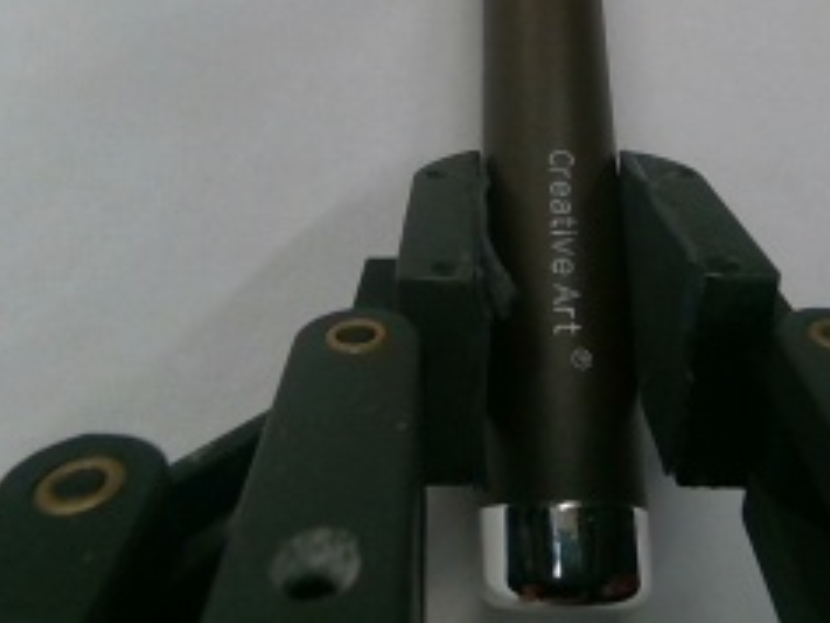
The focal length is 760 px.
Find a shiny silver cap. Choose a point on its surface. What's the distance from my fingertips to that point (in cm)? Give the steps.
Where the fingertips would meet: pixel (541, 253), depth: about 11.2 cm
Shiny silver cap: pixel (562, 551), depth: about 7.6 cm
Ahead = object depth - fingertip depth = 7.6 - 11.2 = -3.6 cm
Right of the fingertips: about -0.1 cm
Down from the fingertips: about 2.8 cm
Distance = sqrt(ahead^2 + right^2 + down^2) = sqrt((-3.6)^2 + (-0.1)^2 + 2.8^2) = 4.6 cm
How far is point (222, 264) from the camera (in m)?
0.110
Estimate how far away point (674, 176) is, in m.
0.089
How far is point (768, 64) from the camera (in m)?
0.134
